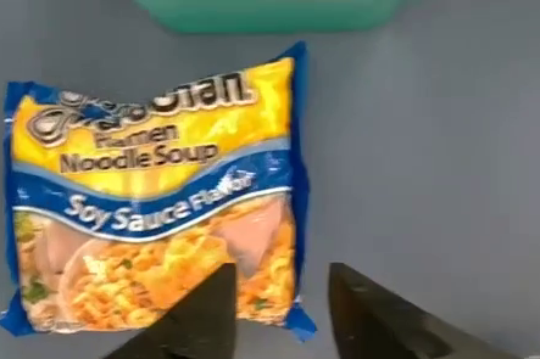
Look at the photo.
fingertip-to-packet at 159,194 distance ... 7.3 centimetres
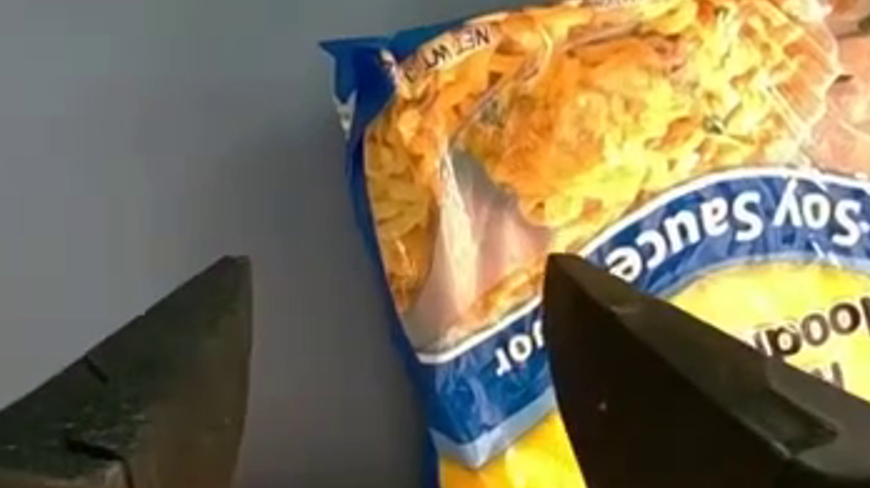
fingertip-to-yellow-and-blue Soy Sauce packet at 683,254 distance ... 6.6 centimetres
